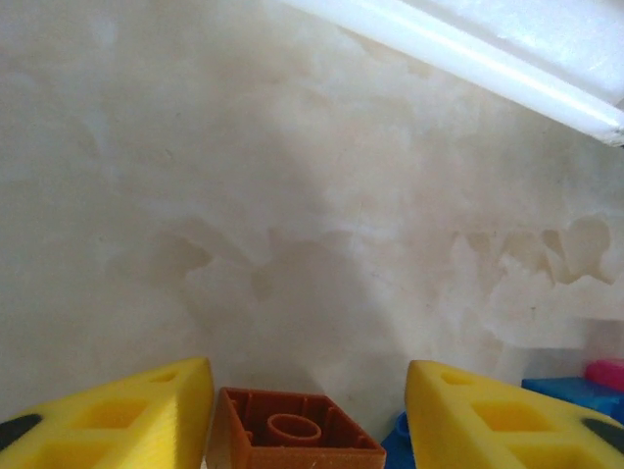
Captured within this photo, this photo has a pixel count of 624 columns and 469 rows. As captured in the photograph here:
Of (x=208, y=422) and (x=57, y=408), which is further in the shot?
(x=208, y=422)

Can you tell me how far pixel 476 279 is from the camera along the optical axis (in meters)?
0.132

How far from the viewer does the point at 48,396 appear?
85 millimetres

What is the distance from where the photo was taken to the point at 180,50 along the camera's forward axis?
0.096 m

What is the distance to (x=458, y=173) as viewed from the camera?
0.130 meters

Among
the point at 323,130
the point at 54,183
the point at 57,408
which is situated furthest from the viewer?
the point at 323,130

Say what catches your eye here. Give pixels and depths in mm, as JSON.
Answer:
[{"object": "upturned orange brick", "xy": [292, 438], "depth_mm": 81}]

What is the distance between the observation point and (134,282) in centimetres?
9.2

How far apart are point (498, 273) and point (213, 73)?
0.113 meters

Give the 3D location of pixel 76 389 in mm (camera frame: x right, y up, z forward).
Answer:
(-54, -36, 87)

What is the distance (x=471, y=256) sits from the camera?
0.132m

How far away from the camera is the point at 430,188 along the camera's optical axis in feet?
0.410

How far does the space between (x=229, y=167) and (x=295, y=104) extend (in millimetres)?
26

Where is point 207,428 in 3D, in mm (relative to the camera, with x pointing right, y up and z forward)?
(-24, -45, 88)

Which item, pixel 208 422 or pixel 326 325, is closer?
pixel 208 422

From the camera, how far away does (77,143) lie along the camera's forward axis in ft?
0.287

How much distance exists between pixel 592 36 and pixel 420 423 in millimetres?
99

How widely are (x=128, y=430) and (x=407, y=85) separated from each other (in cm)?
11.6
